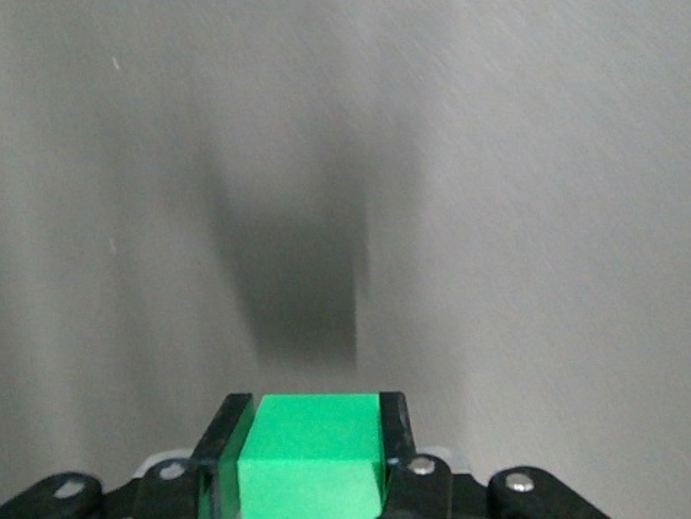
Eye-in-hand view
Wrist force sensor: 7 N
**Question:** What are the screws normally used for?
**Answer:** They are used to fasten parts together.

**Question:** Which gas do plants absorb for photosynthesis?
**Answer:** Carbon dioxide

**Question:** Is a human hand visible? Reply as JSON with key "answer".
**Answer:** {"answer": "no"}

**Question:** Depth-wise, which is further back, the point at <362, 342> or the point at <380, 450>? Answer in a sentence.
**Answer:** When the point at <362, 342> and the point at <380, 450> are compared by camera distance, the farther is the point at <362, 342>.

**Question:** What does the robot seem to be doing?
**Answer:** Gripping a green block

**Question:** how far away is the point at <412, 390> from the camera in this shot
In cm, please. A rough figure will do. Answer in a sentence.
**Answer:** Relative to the camera, the point at <412, 390> sits at a depth of 19 centimeters.

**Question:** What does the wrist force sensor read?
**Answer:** 7 N

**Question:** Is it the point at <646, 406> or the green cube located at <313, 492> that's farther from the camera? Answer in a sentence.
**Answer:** Comparing how far the point at <646, 406> and the green cube located at <313, 492> are from the camera, the farther is the point at <646, 406>.

